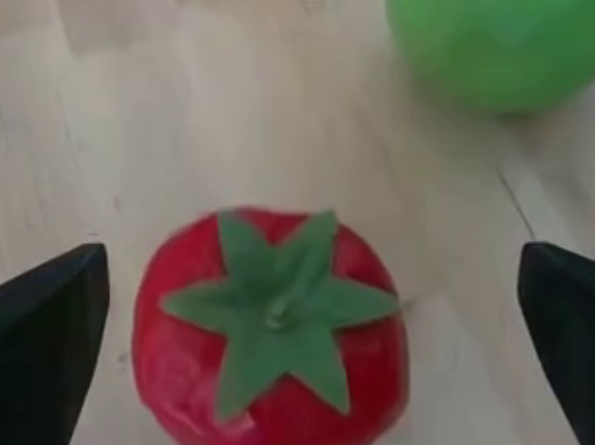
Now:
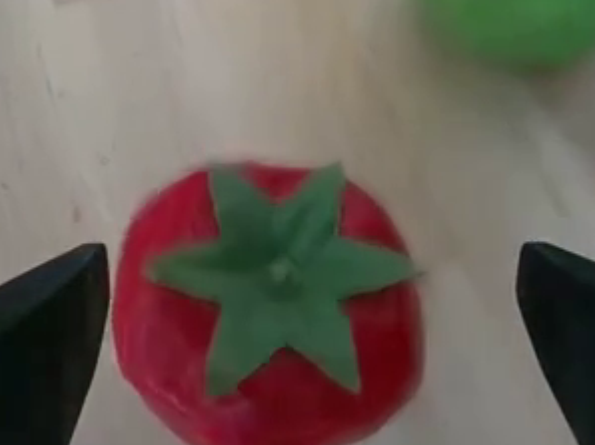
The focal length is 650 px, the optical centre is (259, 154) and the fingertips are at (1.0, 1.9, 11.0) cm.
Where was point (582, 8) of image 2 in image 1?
[551, 67]
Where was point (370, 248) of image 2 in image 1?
[359, 285]
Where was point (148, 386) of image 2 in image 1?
[165, 409]
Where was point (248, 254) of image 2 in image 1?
[252, 292]
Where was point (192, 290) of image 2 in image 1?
[203, 324]
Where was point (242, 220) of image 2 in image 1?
[247, 262]
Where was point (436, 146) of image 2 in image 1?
[425, 188]
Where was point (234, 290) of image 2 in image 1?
[240, 324]
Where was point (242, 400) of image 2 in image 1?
[249, 422]
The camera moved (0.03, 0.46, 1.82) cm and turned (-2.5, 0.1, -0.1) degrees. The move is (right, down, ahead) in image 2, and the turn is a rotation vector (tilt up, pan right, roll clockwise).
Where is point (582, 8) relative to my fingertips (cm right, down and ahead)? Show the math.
Same point in image 1: (551, 67)
Lens distortion: small
Corrected for the turn = (551, 67) rotated by (2.5, -0.1, 0.1) degrees = (552, 39)
Shift in y = 39 − 8 = 31 px
Pixels from centre = 39 − 154 = -115 px
Depth = (focal length × move down − pixels from centre × move ahead) ÷ shift = (650 × 0.46 − (-115) × 1.82) ÷ 31 = (299 − (-209.3)) ÷ 31 = 508.3 ÷ 31 = 16.4 cm
Right of the camera = (x − centre x) × depth ÷ focal length = (582 − 259) × 16.4 ÷ 650 = 8.1 cm
Down from the camera = (y − centre y) × depth ÷ focal length = (8 − 154) × 16.4 ÷ 650 = -3.7 cm
Offset = (right, down, depth) − fingertips = (8.1, -3.7, 16.4) − (1.0, 1.9, 11.0) = (7.1, -5.6, 5.4) cm
Between the fingers? no
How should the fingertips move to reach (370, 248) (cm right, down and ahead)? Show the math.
Same point in image 1: (359, 285)
Lens distortion: small
Corrected for the turn = (359, 285) rotated by (2.5, -0.1, 0.1) degrees = (357, 256)
Shift in x = 357 − 370 = -13 px
Pixels from centre = 357 − 259 = 98 px
Depth = (focal length × move right − pixels from centre × move ahead) ÷ shift = (650 × 0.03 − 98 × 1.82) ÷ (-13) = (19.5 − 178.36) ÷ (-13) = -158.86 ÷ (-13) = 12.2 cm
Right of the camera = (x − centre x) × depth ÷ focal length = (370 − 259) × 12.2 ÷ 650 = 2.1 cm
Down from the camera = (y − centre y) × depth ÷ focal length = (248 − 154) × 12.2 ÷ 650 = 1.8 cm
Offset = (right, down, depth) − fingertips = (2.1, 1.8, 12.2) − (1.0, 1.9, 11.0) = (1.1, -0.1, 1.2) cm
Between the fingers? maybe
